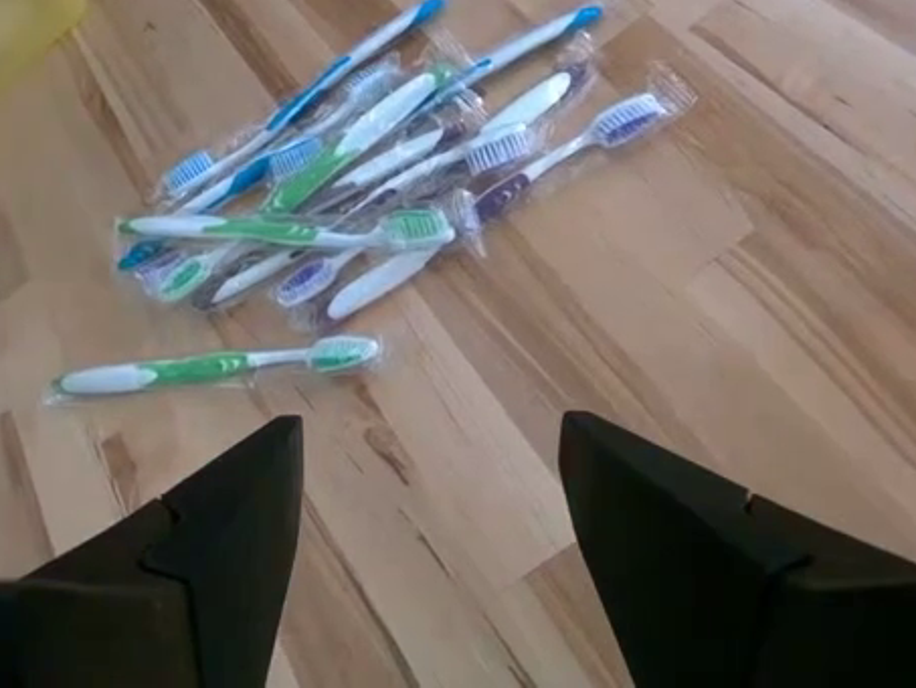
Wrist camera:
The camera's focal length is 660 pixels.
In the pointing direction, the distance still to close between the jaws and the toothbrush at (338, 355) is 177 millimetres.
The sideways correction needed to align the end effector with the toothbrush at (338, 355) is 30 millimetres to the left.
